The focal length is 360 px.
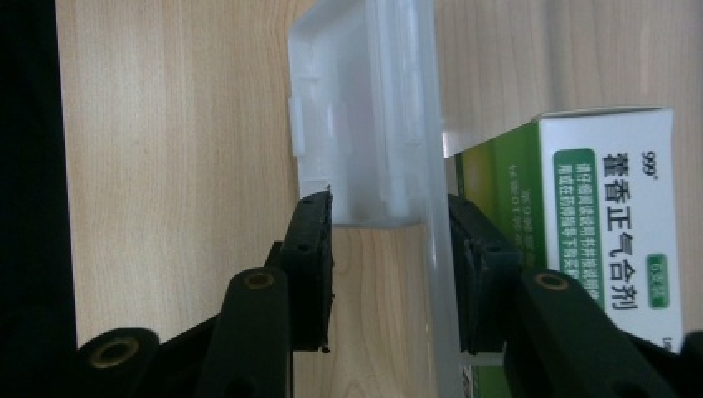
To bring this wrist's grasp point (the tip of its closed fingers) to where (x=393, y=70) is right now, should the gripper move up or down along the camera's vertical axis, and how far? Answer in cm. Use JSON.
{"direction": "up", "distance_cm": 3.5}

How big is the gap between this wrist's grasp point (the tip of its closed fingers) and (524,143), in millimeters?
48

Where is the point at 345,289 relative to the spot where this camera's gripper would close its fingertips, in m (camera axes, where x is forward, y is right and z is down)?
(0.059, -0.011, 0.034)

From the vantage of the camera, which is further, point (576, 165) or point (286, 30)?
point (286, 30)

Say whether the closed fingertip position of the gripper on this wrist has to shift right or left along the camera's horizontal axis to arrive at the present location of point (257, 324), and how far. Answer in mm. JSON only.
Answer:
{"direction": "left", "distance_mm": 24}

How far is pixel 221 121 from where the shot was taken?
0.172m

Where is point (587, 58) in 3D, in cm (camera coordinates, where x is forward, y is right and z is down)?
(16.8, 11.2, -6.6)

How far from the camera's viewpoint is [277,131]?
0.172 metres

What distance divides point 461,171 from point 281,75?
9.7cm

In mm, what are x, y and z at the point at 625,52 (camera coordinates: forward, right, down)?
(167, 130, -69)

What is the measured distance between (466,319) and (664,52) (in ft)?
0.586

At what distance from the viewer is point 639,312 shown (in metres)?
0.077

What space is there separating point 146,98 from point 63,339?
135 mm

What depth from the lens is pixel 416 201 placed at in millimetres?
70

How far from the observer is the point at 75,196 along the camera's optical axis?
0.173m

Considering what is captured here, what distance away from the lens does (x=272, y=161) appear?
0.172 m

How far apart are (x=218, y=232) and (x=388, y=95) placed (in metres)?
0.124

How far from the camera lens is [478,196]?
117 millimetres

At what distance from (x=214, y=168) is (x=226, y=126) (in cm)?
2.1

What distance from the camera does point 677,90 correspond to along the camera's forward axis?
16.7 centimetres

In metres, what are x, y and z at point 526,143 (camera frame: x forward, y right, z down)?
(0.084, 0.041, -0.013)

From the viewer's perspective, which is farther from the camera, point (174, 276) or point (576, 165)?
point (174, 276)

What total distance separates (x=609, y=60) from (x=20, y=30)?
0.346 m

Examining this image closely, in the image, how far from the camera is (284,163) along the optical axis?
17.2 centimetres
